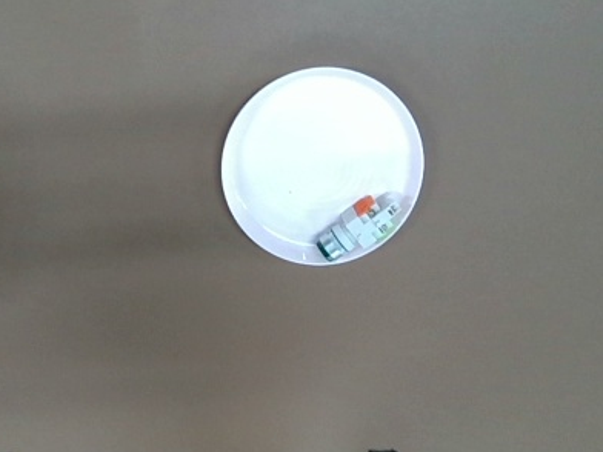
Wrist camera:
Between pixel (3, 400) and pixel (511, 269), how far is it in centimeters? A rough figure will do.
56
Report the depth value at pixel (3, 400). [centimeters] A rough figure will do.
63
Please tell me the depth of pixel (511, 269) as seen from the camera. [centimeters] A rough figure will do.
61
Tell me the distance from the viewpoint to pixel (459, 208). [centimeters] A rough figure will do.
59
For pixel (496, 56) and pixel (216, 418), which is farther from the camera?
pixel (216, 418)
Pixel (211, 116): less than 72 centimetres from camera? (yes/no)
Yes.
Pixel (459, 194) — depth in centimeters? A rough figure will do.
59
